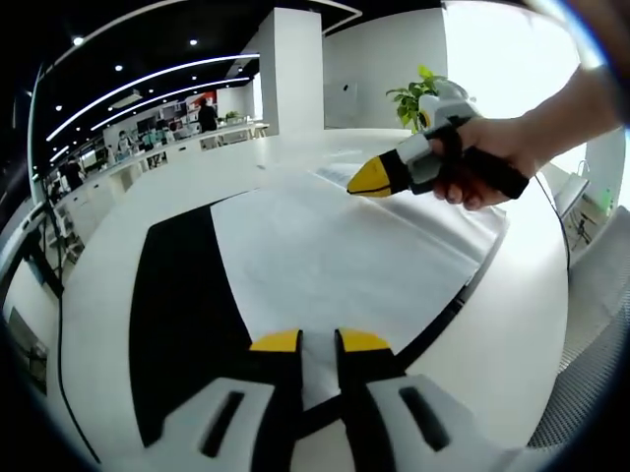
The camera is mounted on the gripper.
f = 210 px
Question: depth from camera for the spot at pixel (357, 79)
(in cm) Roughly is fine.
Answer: 251 cm

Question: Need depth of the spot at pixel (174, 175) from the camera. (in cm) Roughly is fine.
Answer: 50 cm

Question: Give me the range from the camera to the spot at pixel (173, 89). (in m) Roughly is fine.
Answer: 3.93 m

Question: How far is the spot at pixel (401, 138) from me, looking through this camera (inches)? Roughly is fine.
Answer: 34 in

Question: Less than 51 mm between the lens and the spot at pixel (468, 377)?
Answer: No

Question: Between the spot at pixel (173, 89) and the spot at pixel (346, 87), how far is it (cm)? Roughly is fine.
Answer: 536 cm

